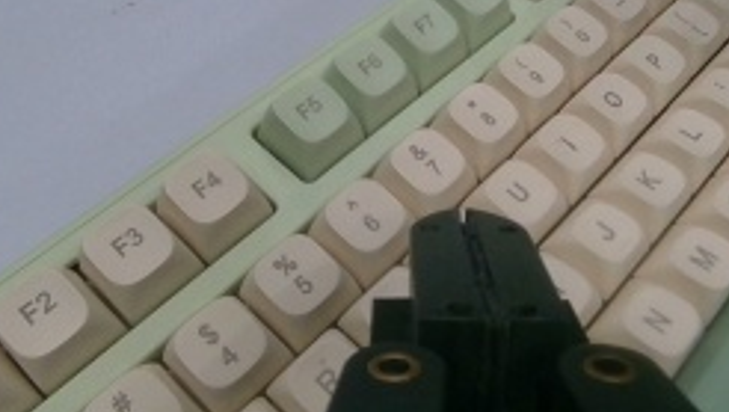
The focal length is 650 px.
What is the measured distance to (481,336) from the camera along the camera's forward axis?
0.074 meters

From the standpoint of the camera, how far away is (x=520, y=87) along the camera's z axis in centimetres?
15.2

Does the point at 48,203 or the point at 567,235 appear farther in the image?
the point at 48,203

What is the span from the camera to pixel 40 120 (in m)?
0.195

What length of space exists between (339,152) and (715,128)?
89 mm

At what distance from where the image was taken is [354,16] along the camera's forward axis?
0.218 m

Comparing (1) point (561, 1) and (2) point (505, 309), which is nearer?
(2) point (505, 309)

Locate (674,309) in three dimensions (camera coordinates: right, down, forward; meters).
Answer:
(0.062, 0.021, 0.124)

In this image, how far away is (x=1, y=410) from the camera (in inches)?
4.46

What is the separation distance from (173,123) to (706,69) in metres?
0.149

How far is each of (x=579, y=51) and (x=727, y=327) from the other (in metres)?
0.074

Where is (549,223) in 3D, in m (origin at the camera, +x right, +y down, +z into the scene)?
(0.041, 0.004, 0.138)

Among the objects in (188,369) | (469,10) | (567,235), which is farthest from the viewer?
(469,10)

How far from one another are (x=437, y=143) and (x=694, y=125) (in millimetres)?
63

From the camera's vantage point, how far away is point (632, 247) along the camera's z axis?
0.132 m

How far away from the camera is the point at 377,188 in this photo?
135 mm

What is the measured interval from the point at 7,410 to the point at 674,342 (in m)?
0.123

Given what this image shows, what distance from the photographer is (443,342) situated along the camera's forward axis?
0.074 m

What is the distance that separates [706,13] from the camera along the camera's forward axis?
171 millimetres

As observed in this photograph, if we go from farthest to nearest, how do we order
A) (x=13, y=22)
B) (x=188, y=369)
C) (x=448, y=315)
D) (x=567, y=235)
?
(x=13, y=22), (x=567, y=235), (x=188, y=369), (x=448, y=315)

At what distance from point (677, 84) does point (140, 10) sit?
0.170 metres

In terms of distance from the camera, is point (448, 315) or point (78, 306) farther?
point (78, 306)

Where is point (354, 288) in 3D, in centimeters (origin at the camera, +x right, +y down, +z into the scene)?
(-0.2, 1.7, 12.9)
